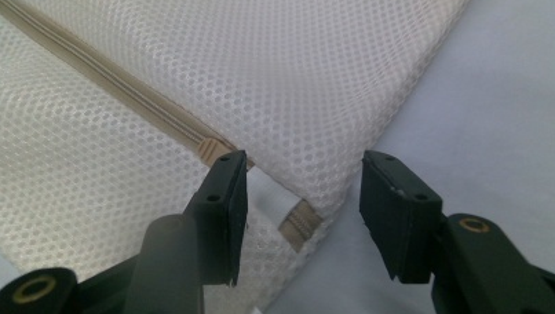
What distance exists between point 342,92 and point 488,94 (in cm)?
7.6

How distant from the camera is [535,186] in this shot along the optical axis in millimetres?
127

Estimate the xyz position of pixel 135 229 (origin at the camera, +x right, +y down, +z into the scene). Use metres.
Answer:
(-0.049, 0.025, 0.102)

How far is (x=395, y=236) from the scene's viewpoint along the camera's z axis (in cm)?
7.7

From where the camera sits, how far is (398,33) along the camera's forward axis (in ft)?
0.511

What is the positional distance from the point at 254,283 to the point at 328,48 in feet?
0.400

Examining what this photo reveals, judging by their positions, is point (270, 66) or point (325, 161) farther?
point (270, 66)

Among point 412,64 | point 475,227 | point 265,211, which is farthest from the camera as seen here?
point 412,64

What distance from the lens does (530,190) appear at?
12.7 centimetres

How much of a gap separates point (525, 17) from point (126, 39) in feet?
0.713

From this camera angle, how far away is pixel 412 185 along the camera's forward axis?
0.077m

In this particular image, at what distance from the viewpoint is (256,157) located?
4.38 inches

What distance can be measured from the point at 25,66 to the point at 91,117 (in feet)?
0.253

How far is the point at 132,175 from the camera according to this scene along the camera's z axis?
112 mm

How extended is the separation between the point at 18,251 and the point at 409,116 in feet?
0.532

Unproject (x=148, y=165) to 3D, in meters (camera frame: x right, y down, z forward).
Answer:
(-0.049, 0.003, 0.113)

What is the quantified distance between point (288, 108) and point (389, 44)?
70 millimetres

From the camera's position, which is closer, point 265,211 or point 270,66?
point 265,211

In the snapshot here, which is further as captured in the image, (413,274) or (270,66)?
(270,66)

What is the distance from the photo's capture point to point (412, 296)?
0.381 ft

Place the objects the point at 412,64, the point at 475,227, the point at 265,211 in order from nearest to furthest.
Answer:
the point at 475,227 → the point at 265,211 → the point at 412,64

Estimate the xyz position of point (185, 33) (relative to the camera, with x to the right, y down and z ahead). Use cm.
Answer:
(-4.9, -6.5, 15.7)

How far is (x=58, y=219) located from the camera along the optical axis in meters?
0.107
